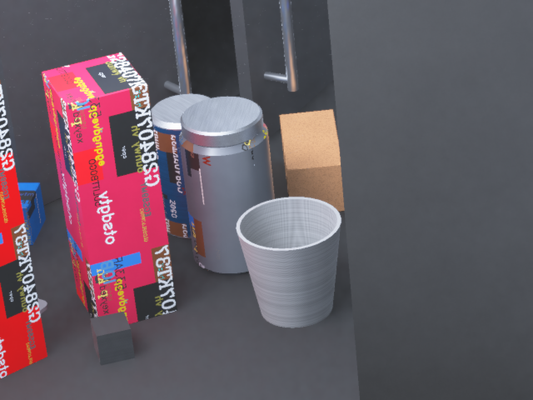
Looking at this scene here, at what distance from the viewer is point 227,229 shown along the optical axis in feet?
5.906

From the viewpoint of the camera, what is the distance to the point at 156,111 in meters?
1.856

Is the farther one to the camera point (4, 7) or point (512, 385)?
point (4, 7)

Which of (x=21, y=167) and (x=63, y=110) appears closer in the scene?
(x=63, y=110)

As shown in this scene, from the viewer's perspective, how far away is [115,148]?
5.557 ft

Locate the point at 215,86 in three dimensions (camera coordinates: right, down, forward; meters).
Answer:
(-0.053, -0.119, 2.131)

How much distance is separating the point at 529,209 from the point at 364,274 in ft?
0.421

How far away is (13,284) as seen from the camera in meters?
1.692

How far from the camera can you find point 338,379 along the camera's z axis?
1674mm

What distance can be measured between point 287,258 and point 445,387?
0.814ft

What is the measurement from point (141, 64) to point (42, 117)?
12.0cm

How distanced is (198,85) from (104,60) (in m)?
0.415

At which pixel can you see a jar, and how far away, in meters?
[223, 177], 1.774 meters

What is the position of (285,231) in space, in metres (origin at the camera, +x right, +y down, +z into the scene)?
(0.016, 0.027, 1.779)

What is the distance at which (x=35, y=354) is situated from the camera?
173.3 cm

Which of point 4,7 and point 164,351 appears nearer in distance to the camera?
point 164,351

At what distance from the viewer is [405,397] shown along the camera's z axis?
1.506 m

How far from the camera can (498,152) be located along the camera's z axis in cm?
139.6
